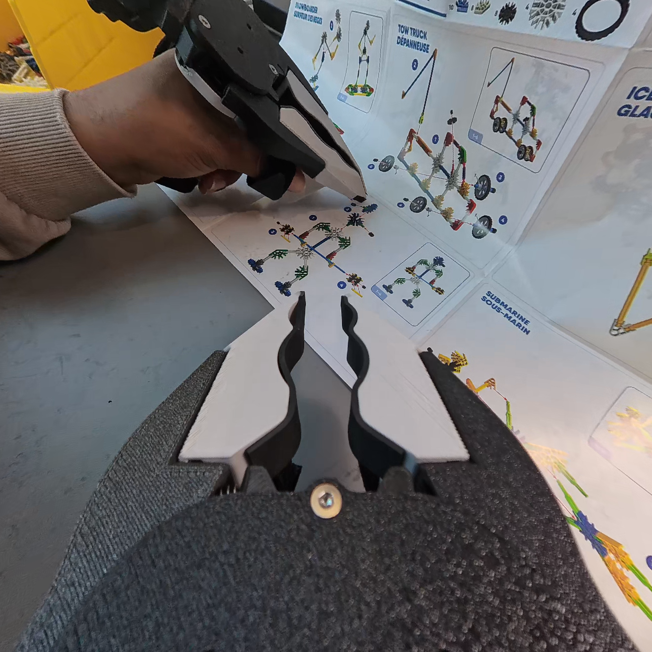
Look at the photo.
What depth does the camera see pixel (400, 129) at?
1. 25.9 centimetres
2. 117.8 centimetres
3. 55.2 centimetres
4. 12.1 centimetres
1.
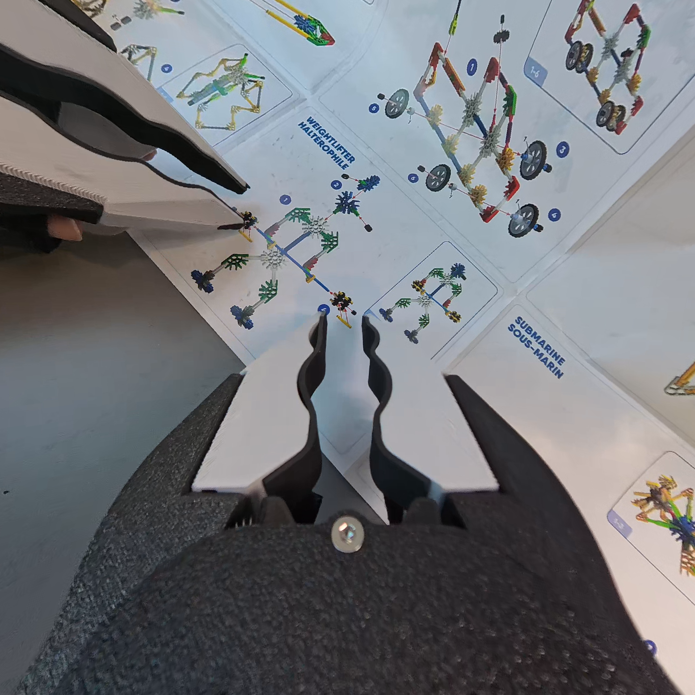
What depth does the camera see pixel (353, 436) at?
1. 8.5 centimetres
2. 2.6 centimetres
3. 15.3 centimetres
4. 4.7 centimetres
3.
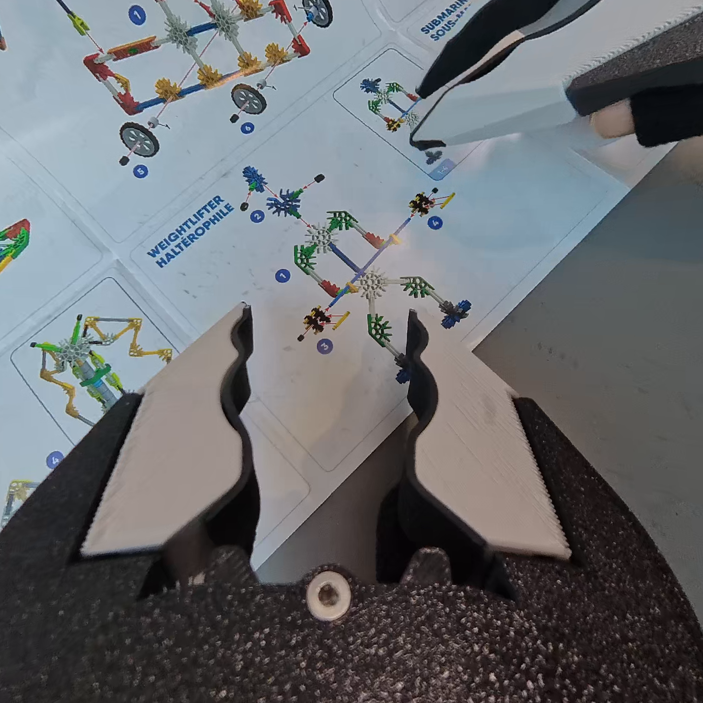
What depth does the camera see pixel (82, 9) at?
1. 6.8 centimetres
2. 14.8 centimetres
2.
